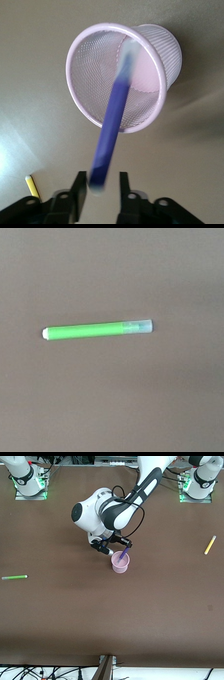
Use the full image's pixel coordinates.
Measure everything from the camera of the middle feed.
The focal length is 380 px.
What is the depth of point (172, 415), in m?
0.510
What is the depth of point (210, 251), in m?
0.427
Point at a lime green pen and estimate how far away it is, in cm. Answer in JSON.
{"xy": [96, 329], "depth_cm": 46.6}
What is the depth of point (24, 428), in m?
0.529
